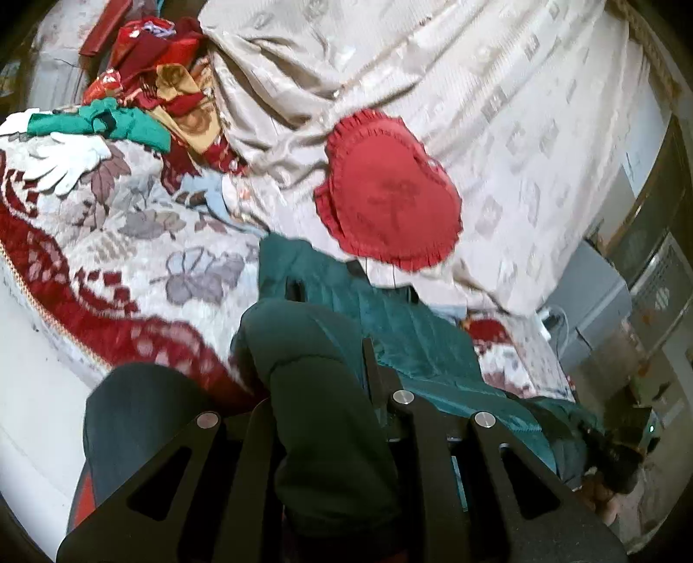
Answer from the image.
How far does the point at (500, 106) lie from the point of view of this shot?
A: 62.8 centimetres
B: 39.5 centimetres
A
Find the distance between the point at (456, 277) and the camera.
A: 77.9 centimetres
B: 132.3 centimetres
A
does the camera sit more than 26 centimetres from the point at (205, 233)
A: No
B: Yes
B
I want to know how far the point at (531, 146) is from the camera.
A: 147.7 centimetres
B: 295.7 centimetres
C: 36.8 centimetres
D: 73.7 centimetres
D
How far is the point at (202, 344) from where the picture was taken?
A: 17.8 centimetres
B: 28.0 centimetres
B
Camera-wise, the point at (184, 137) or the point at (266, 427), which is closer?
A: the point at (266, 427)
B: the point at (184, 137)
A
how far is it the point at (531, 146) to the point at (266, 427)
A: 61.2 centimetres
B: 17.2 centimetres
C: 32.4 centimetres
D: 115.5 centimetres
D
Straight-line distance, the point at (456, 277) to the point at (205, 233)?
A: 12.4 centimetres
B: 22.1 centimetres
C: 39.2 centimetres
D: 69.7 centimetres
D
